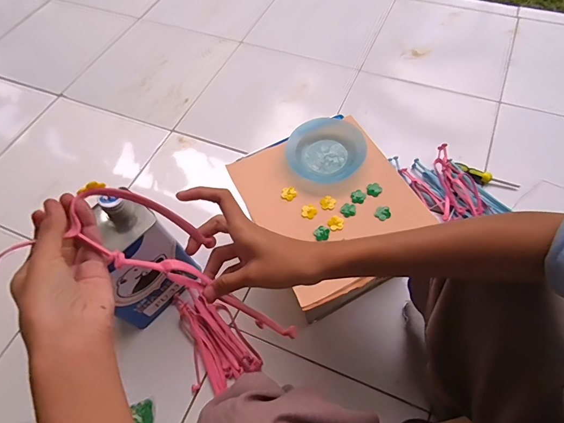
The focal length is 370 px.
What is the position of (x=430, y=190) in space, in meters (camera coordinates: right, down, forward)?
(0.332, -0.047, 0.794)

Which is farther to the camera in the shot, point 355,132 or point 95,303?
point 355,132

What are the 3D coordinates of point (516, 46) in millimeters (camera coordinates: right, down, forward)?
(646, -454, 966)

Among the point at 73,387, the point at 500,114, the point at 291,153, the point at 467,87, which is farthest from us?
the point at 467,87

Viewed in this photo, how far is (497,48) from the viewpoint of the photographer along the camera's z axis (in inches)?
47.03

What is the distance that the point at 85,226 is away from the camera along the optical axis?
0.314 meters

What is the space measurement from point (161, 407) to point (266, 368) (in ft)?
0.631

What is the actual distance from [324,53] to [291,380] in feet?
4.003

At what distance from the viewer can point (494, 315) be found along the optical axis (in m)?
0.366

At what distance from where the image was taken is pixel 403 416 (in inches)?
24.68

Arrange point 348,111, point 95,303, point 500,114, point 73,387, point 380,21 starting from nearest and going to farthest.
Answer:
point 73,387
point 95,303
point 500,114
point 380,21
point 348,111

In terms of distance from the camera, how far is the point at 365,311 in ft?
2.298

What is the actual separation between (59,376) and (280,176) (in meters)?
0.406

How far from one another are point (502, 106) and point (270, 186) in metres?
0.702

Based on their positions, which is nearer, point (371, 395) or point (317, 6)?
point (371, 395)

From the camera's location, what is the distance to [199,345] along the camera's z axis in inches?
28.02

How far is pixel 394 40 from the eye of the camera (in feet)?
4.315

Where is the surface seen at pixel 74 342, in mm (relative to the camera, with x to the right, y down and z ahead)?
(-133, 85, 249)

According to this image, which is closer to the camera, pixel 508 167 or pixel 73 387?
pixel 73 387

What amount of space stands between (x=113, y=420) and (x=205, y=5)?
138.8 centimetres

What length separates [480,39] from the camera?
3.897 ft

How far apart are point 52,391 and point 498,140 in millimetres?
1081

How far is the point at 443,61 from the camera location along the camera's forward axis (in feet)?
4.393
